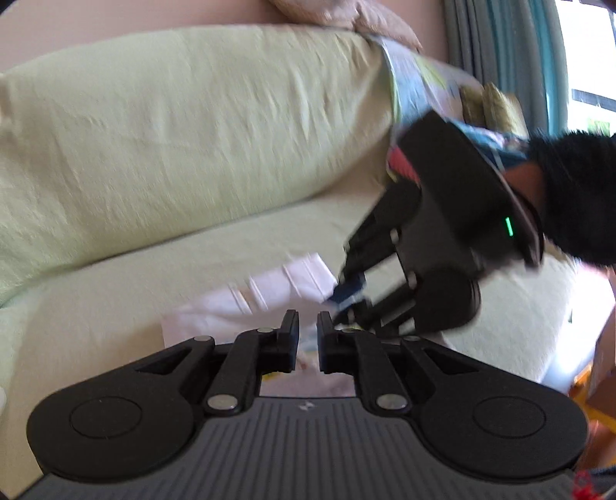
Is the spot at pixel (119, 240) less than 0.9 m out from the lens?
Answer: Yes
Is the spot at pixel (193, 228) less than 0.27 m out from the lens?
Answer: No
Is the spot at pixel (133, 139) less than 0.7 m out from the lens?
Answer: Yes
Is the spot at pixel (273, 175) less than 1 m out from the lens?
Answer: Yes
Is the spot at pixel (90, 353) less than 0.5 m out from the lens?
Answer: Yes
